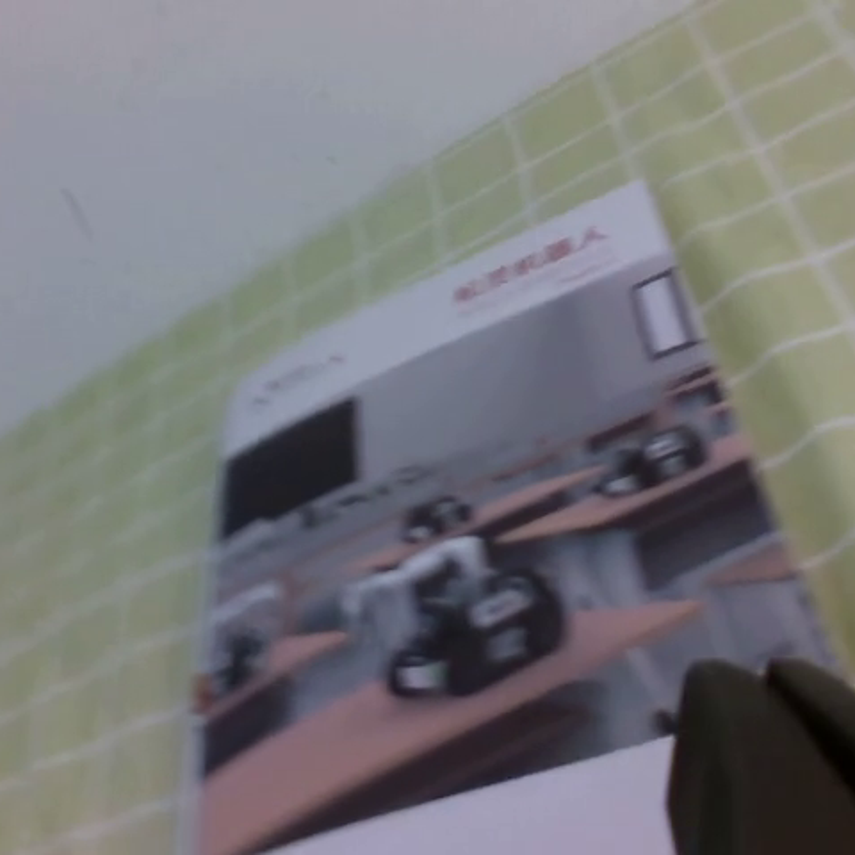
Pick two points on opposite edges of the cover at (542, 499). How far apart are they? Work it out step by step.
Real size ≈ 21.1 cm
Edges: (209, 630), (737, 423)
Size in pixels = √((737 − 209)² + (630 − 423)²) = 567 px
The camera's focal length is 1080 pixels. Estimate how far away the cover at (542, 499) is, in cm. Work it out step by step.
Distance from the camera = focal length × real size / size in pixels = 1080 × 21.1 / 567 = 40.2 cm
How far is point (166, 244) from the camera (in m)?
0.64
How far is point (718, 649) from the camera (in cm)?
29.7
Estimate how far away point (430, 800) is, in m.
0.32
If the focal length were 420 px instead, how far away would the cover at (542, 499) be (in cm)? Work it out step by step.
Distance from the camera = focal length × real size / size in pixels = 420 × 21.1 / 567 = 15.6 cm
